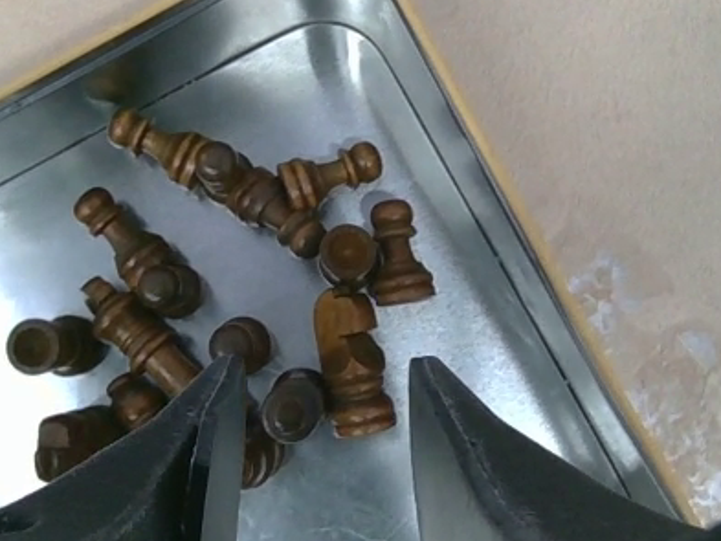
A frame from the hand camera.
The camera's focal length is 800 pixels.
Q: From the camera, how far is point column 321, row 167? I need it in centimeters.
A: About 21.4 centimeters from the camera.
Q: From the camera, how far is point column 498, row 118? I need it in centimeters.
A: Roughly 23.1 centimeters.
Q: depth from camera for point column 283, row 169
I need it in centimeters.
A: Point column 283, row 169 sits about 21.0 centimeters away.
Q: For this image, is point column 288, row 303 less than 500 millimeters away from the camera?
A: yes
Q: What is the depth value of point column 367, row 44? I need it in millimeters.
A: It's about 228 millimeters away.
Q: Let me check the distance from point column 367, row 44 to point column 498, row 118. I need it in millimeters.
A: approx 43 millimeters
